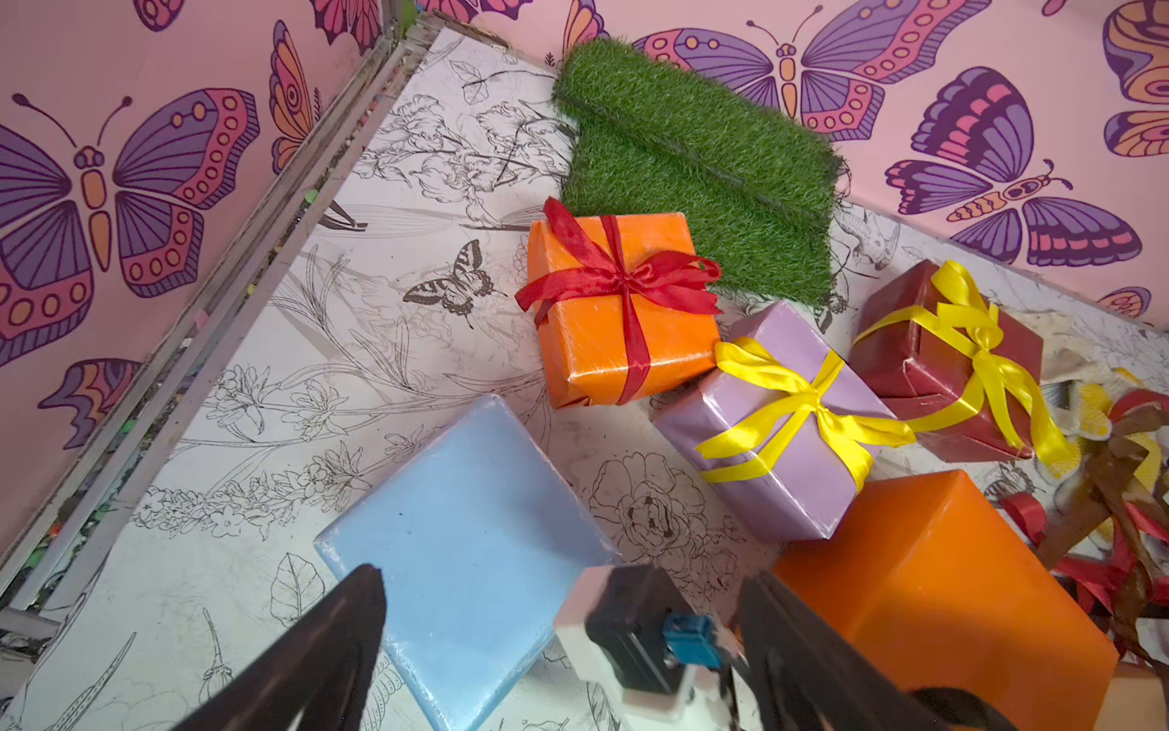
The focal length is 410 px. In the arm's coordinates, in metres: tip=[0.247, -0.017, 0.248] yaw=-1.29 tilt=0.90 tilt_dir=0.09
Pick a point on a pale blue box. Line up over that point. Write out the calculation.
Pale blue box: pixel (469, 538)
Going straight down, the gripper lands at: (503, 565)
Offset right in the picture ≈ -0.020 m
Offset up in the picture ≈ 0.014 m
Picture right, in the arm's axes = (cos(yaw), sin(yaw)) = (cos(-1.29), sin(-1.29)) = (0.277, -0.961)
Picture up, in the arm's axes = (-sin(yaw), cos(yaw)) = (0.961, 0.277)
Move = offset right * picture right + offset up * picture up = -0.020 * (0.277, -0.961) + 0.014 * (0.961, 0.277) = (0.008, 0.023) m
Goal = tip + move = (0.247, -0.017) + (0.008, 0.023) = (0.255, 0.006) m
Distance to move = sqrt(0.008^2 + 0.023^2) = 0.024 m
Lined up before the move (within 0.02 m)? 0.024 >= 0.02, so no
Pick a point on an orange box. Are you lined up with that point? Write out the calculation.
Orange box: pixel (607, 356)
Going straight down, the gripper lands at: (503, 565)
Offset right in the picture ≈ 0.069 m
Offset up in the picture ≈ 0.130 m
Picture right, in the arm's axes = (cos(yaw), sin(yaw)) = (cos(-1.29), sin(-1.29)) = (0.277, -0.961)
Picture up, in the arm's axes = (-sin(yaw), cos(yaw)) = (0.961, 0.277)
Move = offset right * picture right + offset up * picture up = 0.069 * (0.277, -0.961) + 0.130 * (0.961, 0.277) = (0.144, -0.030) m
Goal = tip + move = (0.247, -0.017) + (0.144, -0.030) = (0.391, -0.047) m
Distance to move = sqrt(0.144^2 + (-0.030)^2) = 0.147 m
Lined up (within 0.02 m)? 0.147 >= 0.02, so no
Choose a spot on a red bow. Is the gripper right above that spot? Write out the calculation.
Red bow: pixel (624, 278)
Going straight down, the gripper lands at: (503, 565)
Offset right in the picture ≈ 0.083 m
Offset up in the picture ≈ 0.190 m
Picture right, in the arm's axes = (cos(yaw), sin(yaw)) = (cos(-1.29), sin(-1.29)) = (0.277, -0.961)
Picture up, in the arm's axes = (-sin(yaw), cos(yaw)) = (0.961, 0.277)
Move = offset right * picture right + offset up * picture up = 0.083 * (0.277, -0.961) + 0.190 * (0.961, 0.277) = (0.206, -0.027) m
Goal = tip + move = (0.247, -0.017) + (0.206, -0.027) = (0.453, -0.044) m
Distance to move = sqrt(0.206^2 + (-0.027)^2) = 0.208 m
Lined up (within 0.02 m)? 0.208 >= 0.02, so no
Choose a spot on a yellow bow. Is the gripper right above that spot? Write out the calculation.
Yellow bow: pixel (815, 405)
Going straight down, the gripper lands at: (503, 565)
Offset right in the picture ≈ 0.230 m
Offset up in the picture ≈ 0.101 m
Picture right, in the arm's axes = (cos(yaw), sin(yaw)) = (cos(-1.29), sin(-1.29)) = (0.277, -0.961)
Picture up, in the arm's axes = (-sin(yaw), cos(yaw)) = (0.961, 0.277)
Move = offset right * picture right + offset up * picture up = 0.230 * (0.277, -0.961) + 0.101 * (0.961, 0.277) = (0.161, -0.193) m
Goal = tip + move = (0.247, -0.017) + (0.161, -0.193) = (0.408, -0.210) m
Distance to move = sqrt(0.161^2 + (-0.193)^2) = 0.251 m
Lined up (within 0.02 m)? 0.251 >= 0.02, so no
